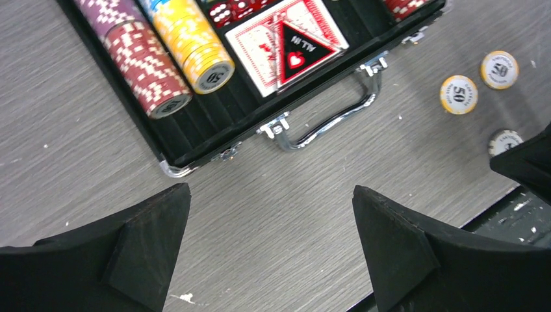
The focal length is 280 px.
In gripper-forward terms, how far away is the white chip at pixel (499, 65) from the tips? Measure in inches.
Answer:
6.9 in
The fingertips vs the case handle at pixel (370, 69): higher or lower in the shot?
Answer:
lower
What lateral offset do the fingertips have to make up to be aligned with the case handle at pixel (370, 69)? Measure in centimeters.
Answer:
right 8.6 cm
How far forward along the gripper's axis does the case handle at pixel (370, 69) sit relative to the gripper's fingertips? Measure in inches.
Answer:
5.3 in
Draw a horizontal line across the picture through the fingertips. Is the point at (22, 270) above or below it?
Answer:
below
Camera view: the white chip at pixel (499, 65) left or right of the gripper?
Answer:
right
